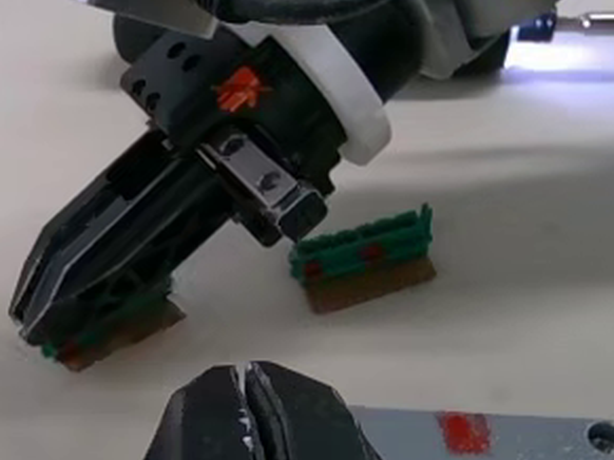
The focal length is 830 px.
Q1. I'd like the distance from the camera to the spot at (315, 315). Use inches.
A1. The camera is 10.8 in from the spot at (315, 315).

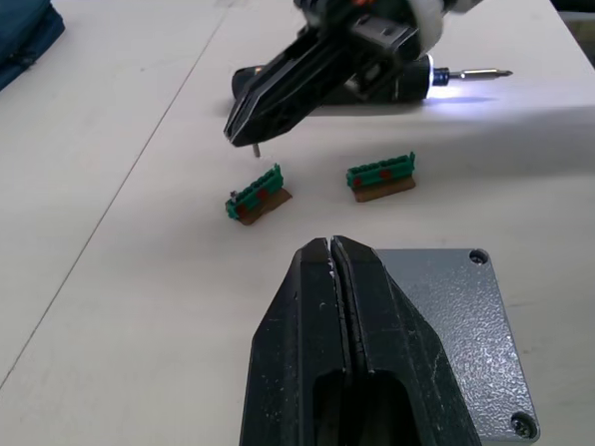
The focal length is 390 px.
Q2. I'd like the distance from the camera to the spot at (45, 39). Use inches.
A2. The camera is 18.6 in from the spot at (45, 39).

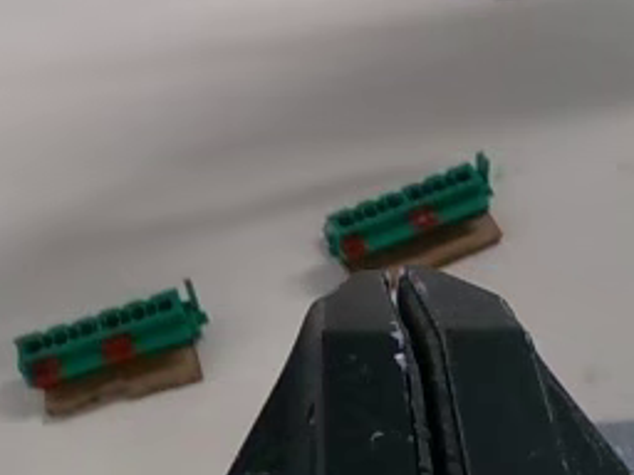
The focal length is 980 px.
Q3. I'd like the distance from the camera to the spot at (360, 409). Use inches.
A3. The camera is 2.7 in from the spot at (360, 409).

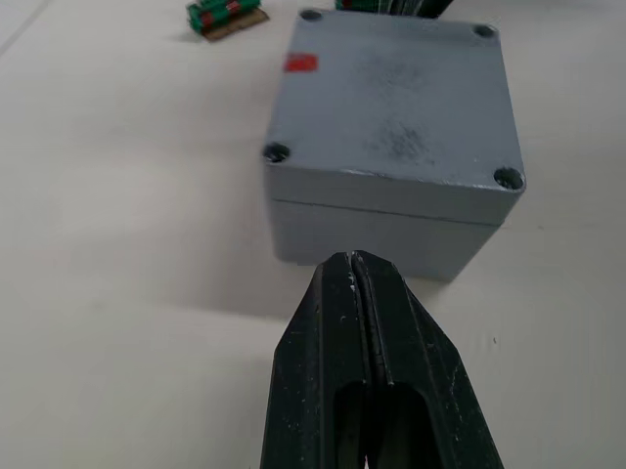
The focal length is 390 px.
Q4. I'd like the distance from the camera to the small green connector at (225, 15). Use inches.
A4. The camera is 8.3 in from the small green connector at (225, 15).

